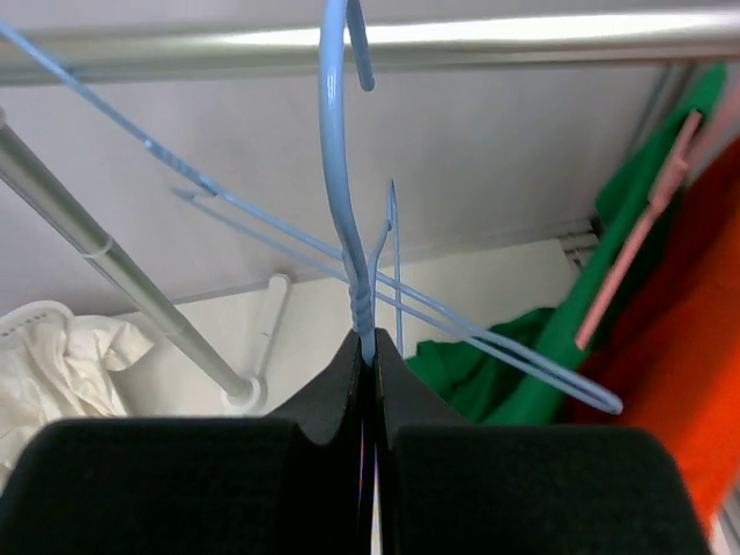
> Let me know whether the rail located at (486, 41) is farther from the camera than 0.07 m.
Yes.
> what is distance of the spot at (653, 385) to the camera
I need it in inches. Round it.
~8 in.
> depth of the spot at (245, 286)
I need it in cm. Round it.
~72 cm.
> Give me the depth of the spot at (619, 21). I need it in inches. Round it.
~6 in.
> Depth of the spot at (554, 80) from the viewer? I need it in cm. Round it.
~49 cm.
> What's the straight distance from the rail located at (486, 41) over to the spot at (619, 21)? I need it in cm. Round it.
~5 cm.
